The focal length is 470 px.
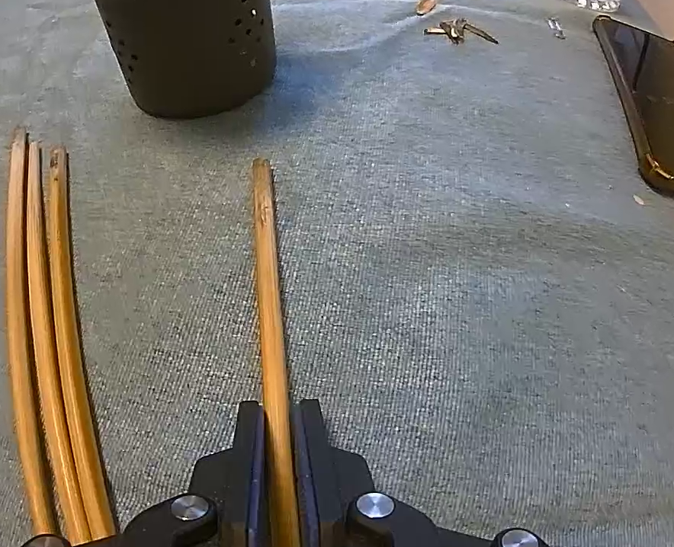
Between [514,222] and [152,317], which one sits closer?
[152,317]

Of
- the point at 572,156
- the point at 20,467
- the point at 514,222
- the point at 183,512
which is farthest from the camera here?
the point at 572,156

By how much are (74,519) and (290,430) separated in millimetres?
68

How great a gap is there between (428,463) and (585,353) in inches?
2.51

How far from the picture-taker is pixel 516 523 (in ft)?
0.356

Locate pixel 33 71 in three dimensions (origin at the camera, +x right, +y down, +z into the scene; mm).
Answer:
(-187, -132, 230)

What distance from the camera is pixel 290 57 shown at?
0.218 metres

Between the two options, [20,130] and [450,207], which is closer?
[450,207]

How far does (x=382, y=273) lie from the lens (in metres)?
0.150

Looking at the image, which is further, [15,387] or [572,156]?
[572,156]

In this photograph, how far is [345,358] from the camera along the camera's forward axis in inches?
5.32

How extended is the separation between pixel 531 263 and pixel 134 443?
14.0 cm

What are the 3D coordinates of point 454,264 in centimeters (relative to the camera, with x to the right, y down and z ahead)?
(3.9, -0.3, 15.2)

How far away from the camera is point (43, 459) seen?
113 millimetres

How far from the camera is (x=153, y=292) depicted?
0.481ft

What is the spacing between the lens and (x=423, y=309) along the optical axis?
0.472 feet

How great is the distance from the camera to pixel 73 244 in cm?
15.7

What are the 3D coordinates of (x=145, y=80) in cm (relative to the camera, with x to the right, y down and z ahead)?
(-7.9, -8.4, 17.6)

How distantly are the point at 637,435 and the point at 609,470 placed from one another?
16 millimetres

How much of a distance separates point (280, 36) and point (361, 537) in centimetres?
23.7

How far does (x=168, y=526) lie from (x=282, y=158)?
142mm

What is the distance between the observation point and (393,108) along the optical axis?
7.69 inches

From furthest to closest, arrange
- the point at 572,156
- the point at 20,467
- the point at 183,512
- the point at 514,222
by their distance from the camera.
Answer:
1. the point at 572,156
2. the point at 514,222
3. the point at 20,467
4. the point at 183,512
